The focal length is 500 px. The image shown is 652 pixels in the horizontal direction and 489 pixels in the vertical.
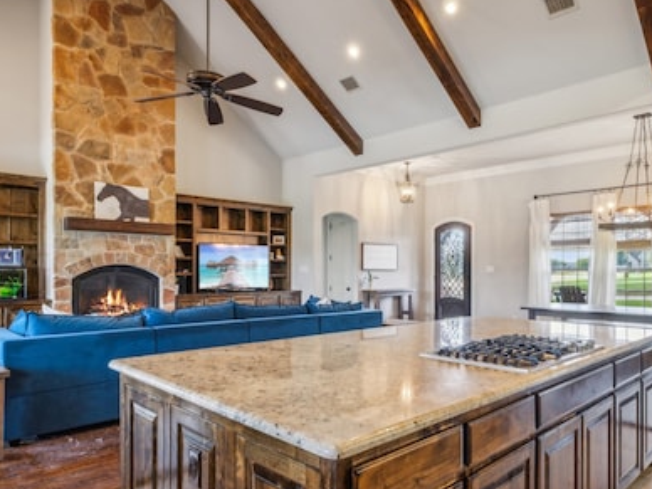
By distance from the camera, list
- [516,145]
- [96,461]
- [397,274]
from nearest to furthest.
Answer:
[96,461] → [516,145] → [397,274]

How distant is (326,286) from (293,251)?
3.99 feet

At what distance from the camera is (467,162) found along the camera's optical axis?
8917 millimetres

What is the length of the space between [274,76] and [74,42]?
2.59 meters

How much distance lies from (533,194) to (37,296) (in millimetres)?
7853

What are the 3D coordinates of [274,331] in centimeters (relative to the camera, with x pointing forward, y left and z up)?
(474, 48, -84)

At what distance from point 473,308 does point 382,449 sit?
896cm

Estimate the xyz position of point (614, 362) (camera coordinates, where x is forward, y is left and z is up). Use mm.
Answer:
(2411, -1437, -588)

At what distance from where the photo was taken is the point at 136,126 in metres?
7.16

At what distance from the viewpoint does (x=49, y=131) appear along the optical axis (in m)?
6.48

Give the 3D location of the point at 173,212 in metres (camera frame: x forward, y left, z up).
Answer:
(7.46, 2.21, 0.45)

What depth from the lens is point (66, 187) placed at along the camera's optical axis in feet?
21.2

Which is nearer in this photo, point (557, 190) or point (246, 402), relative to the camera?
point (246, 402)

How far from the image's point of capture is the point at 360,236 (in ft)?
31.6

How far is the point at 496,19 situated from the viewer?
17.1ft

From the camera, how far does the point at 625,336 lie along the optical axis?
277 centimetres

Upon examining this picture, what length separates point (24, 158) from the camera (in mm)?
6585

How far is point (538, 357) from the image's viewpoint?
6.50 feet

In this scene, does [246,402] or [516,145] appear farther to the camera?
[516,145]

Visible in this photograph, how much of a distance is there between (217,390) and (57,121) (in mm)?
5999

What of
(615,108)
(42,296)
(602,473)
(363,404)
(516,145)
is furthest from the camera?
(516,145)

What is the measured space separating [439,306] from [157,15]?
7254mm

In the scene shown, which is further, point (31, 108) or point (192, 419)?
point (31, 108)
